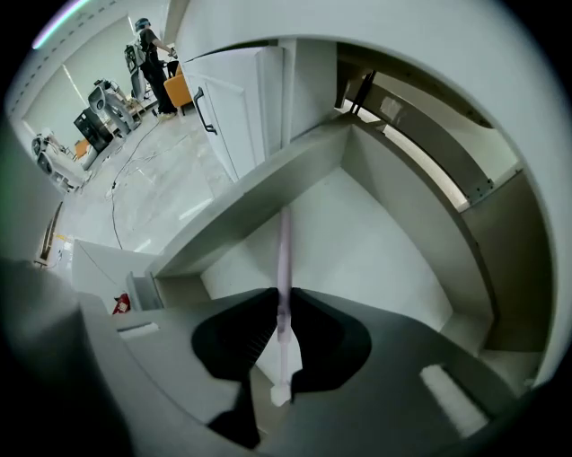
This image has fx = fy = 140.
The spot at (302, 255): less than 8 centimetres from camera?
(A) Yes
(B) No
B
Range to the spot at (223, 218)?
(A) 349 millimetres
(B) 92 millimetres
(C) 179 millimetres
B
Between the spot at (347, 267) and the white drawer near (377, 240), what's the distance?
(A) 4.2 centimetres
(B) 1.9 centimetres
A
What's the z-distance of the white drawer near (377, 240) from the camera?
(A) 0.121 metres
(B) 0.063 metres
A
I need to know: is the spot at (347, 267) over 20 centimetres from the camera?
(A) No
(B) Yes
A
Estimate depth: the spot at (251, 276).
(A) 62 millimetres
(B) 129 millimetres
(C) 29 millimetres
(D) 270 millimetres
B
